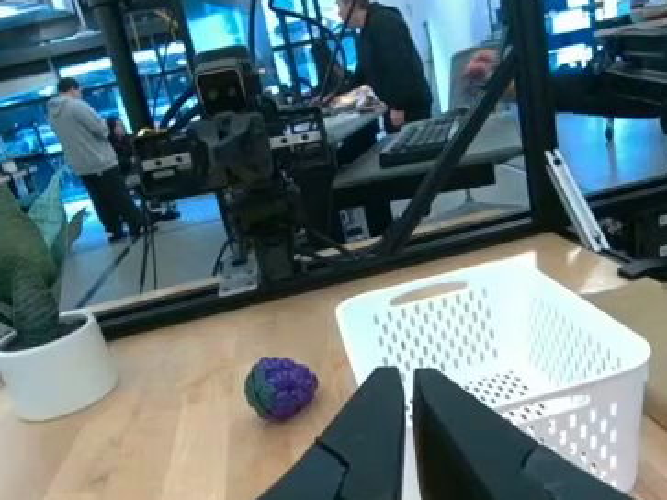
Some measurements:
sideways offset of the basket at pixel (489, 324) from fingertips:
3.5 in right
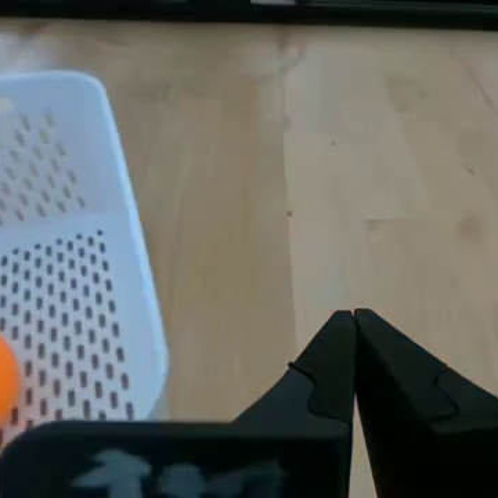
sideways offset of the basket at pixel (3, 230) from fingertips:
7.1 in left
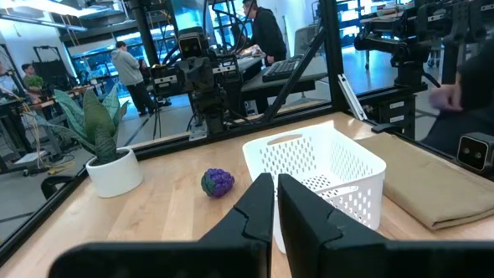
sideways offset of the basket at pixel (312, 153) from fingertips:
3.5 in right
